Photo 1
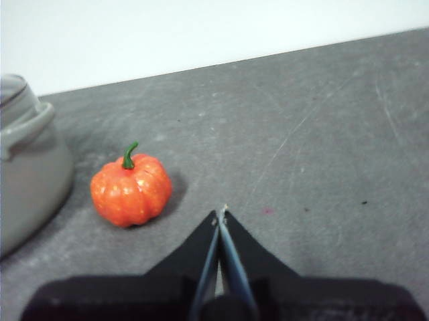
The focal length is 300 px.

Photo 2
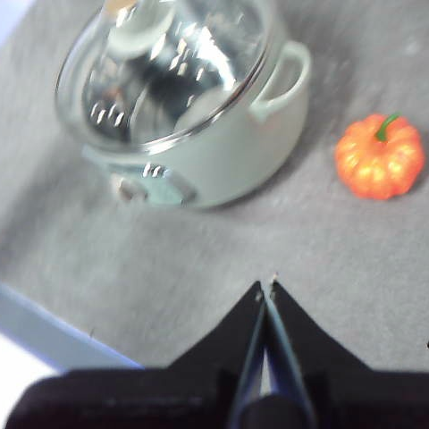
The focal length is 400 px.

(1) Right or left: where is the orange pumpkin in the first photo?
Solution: left
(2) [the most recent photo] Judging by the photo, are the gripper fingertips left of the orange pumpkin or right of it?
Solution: left
